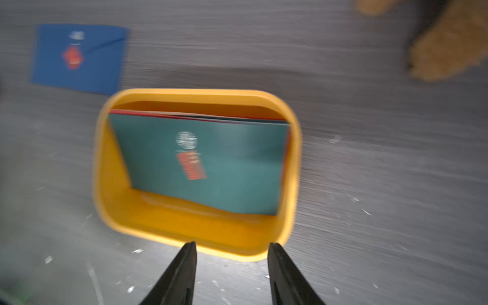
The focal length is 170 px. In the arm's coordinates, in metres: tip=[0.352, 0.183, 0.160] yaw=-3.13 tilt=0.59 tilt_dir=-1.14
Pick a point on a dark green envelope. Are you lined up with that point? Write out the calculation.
Dark green envelope: pixel (211, 163)
Where the gripper would land: (262, 207)
Error right in the picture ≈ -0.054 m
Error up in the picture ≈ 0.047 m
Picture right, in the arm's axes = (cos(yaw), sin(yaw)) = (cos(-3.13), sin(-3.13)) = (-1.000, -0.012)
Picture up, in the arm's axes = (-sin(yaw), cos(yaw)) = (0.012, -1.000)
Move = error right × picture right + error up × picture up = -0.054 × (-1.000, -0.012) + 0.047 × (0.012, -1.000) = (0.055, -0.046) m
Target = tip + move = (0.352, 0.183) + (0.055, -0.046) = (0.407, 0.137) m
Length of the move = √(0.055² + (-0.046)²) = 0.072 m
Lined up (within 0.02 m)? 0.072 ≥ 0.02, so no
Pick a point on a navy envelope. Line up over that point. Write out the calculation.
Navy envelope: pixel (79, 57)
Where the gripper would land: (262, 207)
Error right in the picture ≈ -0.341 m
Error up in the picture ≈ 0.230 m
Picture right, in the arm's axes = (cos(yaw), sin(yaw)) = (cos(-3.13), sin(-3.13)) = (-1.000, -0.012)
Picture up, in the arm's axes = (-sin(yaw), cos(yaw)) = (0.012, -1.000)
Move = error right × picture right + error up × picture up = -0.341 × (-1.000, -0.012) + 0.230 × (0.012, -1.000) = (0.344, -0.226) m
Target = tip + move = (0.352, 0.183) + (0.344, -0.226) = (0.696, -0.043) m
Length of the move = √(0.344² + (-0.226)²) = 0.412 m
Lined up before the move (within 0.02 m)? 0.412 ≥ 0.02, so no
